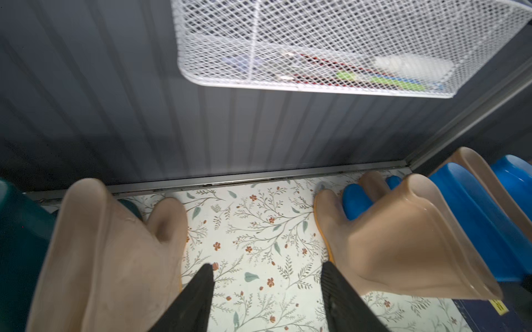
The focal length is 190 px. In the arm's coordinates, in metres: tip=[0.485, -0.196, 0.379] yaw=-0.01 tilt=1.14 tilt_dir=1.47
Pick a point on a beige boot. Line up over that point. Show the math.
Beige boot: at (405, 249)
Spot straight below the gripper: (231, 307)
Gap right in the image ≈ 0.256 m
Gap up in the image ≈ 0.064 m
Image right, in the arm's axes = (cos(yaw), sin(yaw)) = (cos(-0.01), sin(-0.01)) = (1.000, -0.010)
Image up, in the arm's axes = (-sin(yaw), cos(yaw)) = (0.010, 1.000)
Move = gap right · image right + gap up · image up = 0.256 · (1.000, -0.010) + 0.064 · (0.010, 1.000) = (0.257, 0.061) m
Goal = tip + move = (0.485, -0.196) + (0.257, 0.061) = (0.742, -0.135) m
Length of the move = √(0.257² + 0.061²) = 0.264 m
Lined up already (within 0.02 m)? 0.264 ≥ 0.02, so no
